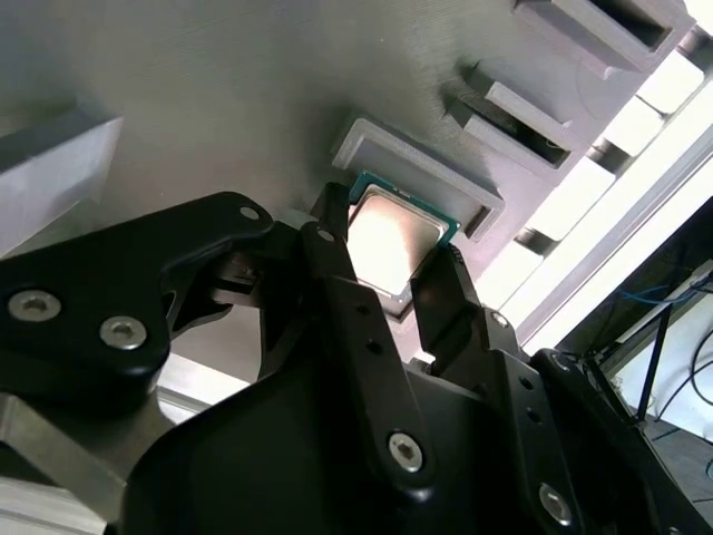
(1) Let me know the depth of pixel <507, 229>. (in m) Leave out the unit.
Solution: 0.16
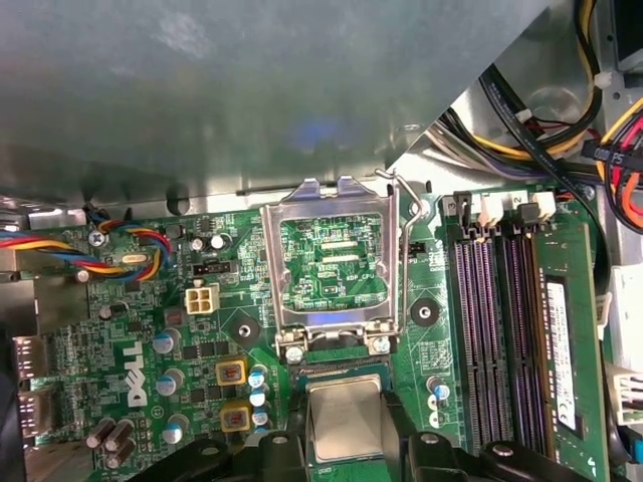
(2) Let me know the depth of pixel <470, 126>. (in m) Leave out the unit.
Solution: 0.18
